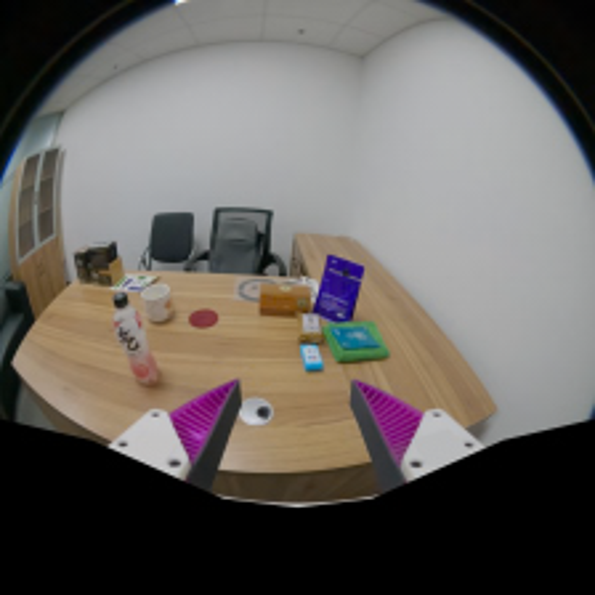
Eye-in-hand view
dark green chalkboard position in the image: Not in the image
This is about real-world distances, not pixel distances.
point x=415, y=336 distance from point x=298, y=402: 46.6cm
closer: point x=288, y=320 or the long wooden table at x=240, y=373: The long wooden table at x=240, y=373
